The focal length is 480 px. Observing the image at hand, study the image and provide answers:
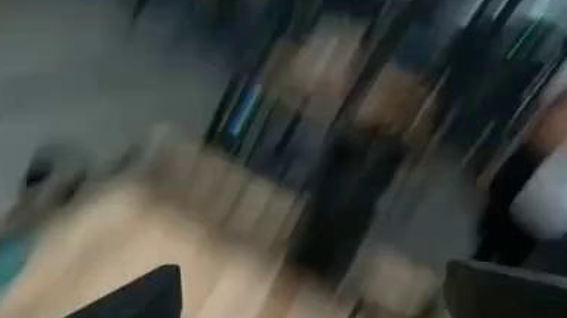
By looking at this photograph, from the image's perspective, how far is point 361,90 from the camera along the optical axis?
2.672 meters

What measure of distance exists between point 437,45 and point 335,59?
54.5cm

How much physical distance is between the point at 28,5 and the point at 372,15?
2.251 metres

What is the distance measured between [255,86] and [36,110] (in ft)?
3.666

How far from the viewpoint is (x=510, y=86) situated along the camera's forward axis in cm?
248.4

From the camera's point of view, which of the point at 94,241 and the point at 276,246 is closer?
the point at 94,241

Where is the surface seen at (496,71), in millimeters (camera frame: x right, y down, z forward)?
(1082, -439, 2511)

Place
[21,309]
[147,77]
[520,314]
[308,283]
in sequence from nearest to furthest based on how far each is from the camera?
[520,314] → [21,309] → [308,283] → [147,77]

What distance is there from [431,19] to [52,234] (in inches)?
98.47

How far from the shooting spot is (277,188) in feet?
3.207

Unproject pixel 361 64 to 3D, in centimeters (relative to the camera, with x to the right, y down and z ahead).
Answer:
(42.6, -51.1, 268.6)

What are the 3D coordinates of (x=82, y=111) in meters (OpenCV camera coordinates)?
(-1.050, -0.245, 2.486)

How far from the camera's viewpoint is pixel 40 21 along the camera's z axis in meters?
3.120

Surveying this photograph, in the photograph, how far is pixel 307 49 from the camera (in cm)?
273.1

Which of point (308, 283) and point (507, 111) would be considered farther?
point (507, 111)

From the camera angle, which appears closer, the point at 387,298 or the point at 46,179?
the point at 46,179

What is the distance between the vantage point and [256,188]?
93.7 centimetres

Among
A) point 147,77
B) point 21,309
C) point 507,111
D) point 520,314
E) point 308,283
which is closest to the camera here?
point 520,314

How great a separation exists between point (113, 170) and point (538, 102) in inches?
88.58

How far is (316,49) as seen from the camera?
2717mm

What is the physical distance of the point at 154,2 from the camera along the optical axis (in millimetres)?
3320

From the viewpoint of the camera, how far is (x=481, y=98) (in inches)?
98.67

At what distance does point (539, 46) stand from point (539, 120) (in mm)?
431
